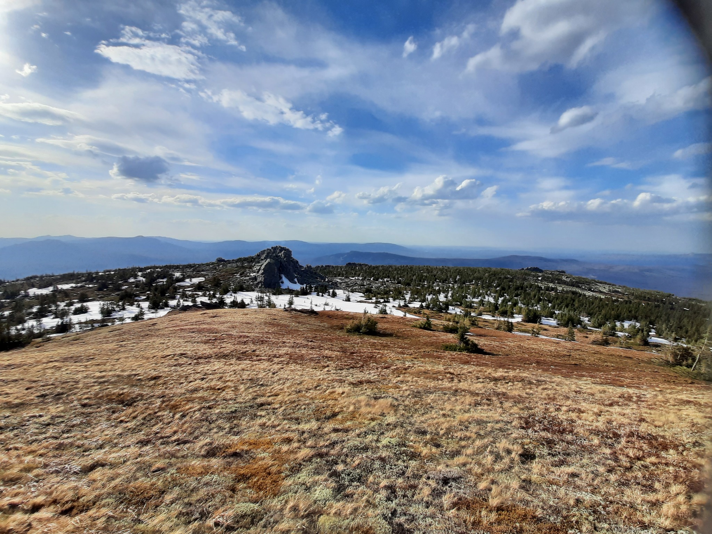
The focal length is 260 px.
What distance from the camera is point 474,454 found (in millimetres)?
7570

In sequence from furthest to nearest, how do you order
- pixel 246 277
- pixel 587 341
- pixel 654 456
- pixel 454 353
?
pixel 246 277 → pixel 587 341 → pixel 454 353 → pixel 654 456

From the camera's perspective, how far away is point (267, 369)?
14.9 metres

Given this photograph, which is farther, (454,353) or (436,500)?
(454,353)

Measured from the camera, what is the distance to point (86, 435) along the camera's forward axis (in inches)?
332

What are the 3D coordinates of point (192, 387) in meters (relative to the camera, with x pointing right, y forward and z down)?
(-7.64, 12.20, 5.62)

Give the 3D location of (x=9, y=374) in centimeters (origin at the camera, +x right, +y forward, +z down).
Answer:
(-1861, 1405, 580)

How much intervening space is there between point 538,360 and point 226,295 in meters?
55.5

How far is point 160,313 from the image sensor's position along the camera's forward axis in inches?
1603

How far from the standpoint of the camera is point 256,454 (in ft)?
24.1

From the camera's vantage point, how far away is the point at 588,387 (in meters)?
13.7

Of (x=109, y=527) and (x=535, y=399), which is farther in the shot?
(x=535, y=399)

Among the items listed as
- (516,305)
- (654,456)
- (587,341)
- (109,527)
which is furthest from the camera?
(516,305)

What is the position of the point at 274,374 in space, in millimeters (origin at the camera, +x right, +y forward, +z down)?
(-4344, 13930, 5752)

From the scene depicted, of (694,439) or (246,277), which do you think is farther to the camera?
(246,277)

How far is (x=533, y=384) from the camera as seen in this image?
13.9 meters

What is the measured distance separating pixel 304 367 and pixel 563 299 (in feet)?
232

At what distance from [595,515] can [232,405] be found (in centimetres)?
1113

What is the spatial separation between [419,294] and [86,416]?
6129 centimetres

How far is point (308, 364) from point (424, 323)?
68.3ft

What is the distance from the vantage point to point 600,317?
48562 mm

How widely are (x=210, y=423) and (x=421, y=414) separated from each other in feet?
25.0

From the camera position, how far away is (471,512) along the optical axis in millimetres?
5523
